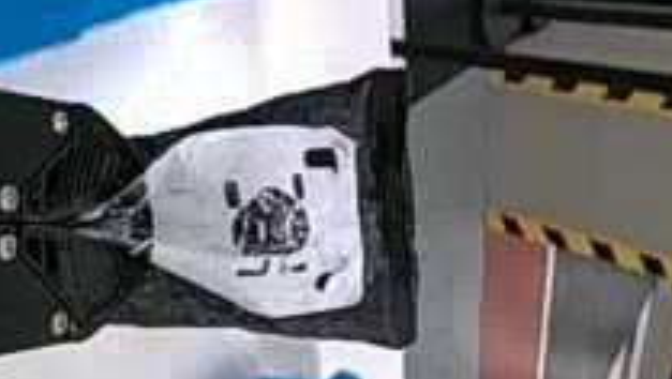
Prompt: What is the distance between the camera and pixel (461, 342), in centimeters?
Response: approximately 303.3 centimeters

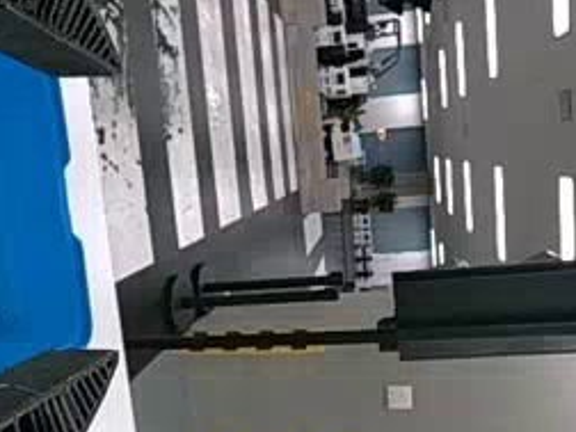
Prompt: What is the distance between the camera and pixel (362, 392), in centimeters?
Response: approximately 257.1 centimeters

